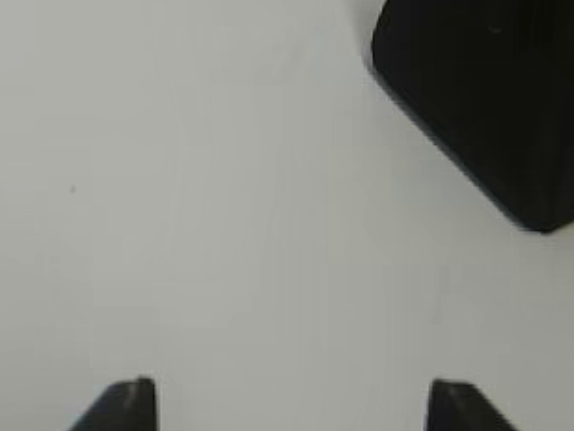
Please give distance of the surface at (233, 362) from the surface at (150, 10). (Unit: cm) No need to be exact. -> 25 cm
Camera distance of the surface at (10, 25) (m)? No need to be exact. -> 0.53 m
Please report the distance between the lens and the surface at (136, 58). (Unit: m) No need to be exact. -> 0.52 m
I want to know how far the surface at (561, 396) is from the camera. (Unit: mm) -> 390 mm
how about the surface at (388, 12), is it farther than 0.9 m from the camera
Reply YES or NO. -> NO
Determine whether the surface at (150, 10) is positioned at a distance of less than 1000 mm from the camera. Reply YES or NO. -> YES
